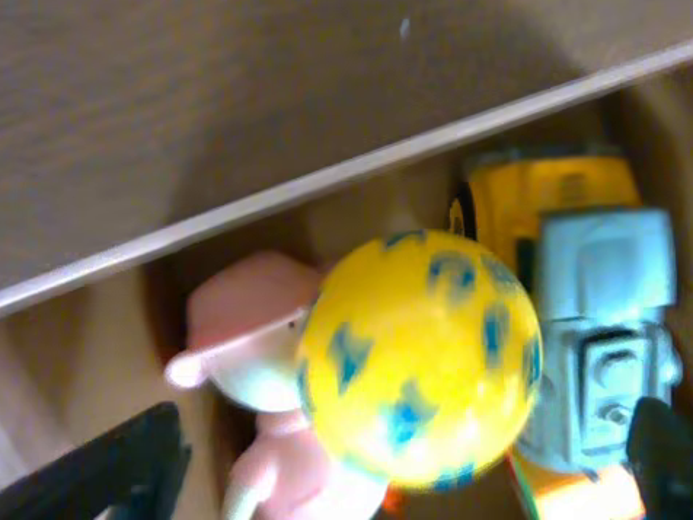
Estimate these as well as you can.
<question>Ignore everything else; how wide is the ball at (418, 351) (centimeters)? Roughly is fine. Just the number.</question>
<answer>6</answer>
